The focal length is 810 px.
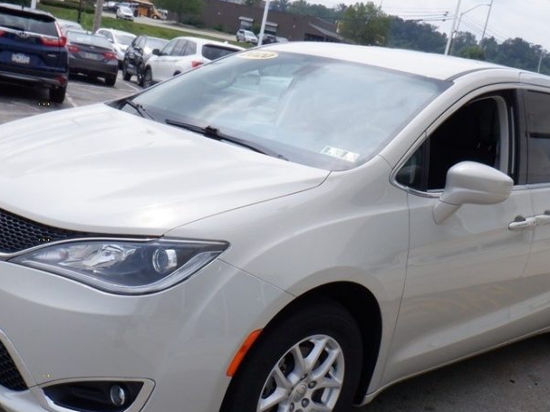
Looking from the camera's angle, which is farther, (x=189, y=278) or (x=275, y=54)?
(x=275, y=54)

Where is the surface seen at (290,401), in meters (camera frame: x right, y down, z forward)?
(0.06, 0.77, 3.14)

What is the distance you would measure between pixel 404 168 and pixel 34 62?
12.3 meters

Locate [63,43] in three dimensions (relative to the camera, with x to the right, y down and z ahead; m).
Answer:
(-3.83, -2.96, 14.95)

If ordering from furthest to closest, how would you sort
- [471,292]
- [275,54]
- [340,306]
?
[275,54] → [471,292] → [340,306]

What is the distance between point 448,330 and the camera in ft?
12.7

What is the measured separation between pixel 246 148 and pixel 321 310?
89 cm

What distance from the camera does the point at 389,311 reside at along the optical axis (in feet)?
11.2

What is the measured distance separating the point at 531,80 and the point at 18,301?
3025 mm

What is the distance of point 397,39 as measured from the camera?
251ft

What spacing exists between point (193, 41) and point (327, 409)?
61.4 feet

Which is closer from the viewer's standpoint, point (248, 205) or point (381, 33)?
point (248, 205)

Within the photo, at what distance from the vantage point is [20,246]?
286 cm

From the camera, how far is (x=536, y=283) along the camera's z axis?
14.7 ft

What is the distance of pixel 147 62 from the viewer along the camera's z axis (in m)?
22.8

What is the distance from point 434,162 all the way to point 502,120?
704mm

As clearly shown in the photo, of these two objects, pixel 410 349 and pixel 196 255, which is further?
pixel 410 349

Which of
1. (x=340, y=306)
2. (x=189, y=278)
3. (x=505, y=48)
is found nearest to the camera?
(x=189, y=278)

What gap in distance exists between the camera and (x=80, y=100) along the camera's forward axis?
1677 cm

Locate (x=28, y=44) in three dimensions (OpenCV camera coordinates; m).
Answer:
(-4.36, -2.85, 14.59)

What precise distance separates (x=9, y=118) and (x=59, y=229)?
10466 mm

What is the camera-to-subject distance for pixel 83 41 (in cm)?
2203

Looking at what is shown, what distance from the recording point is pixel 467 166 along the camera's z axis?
354 centimetres
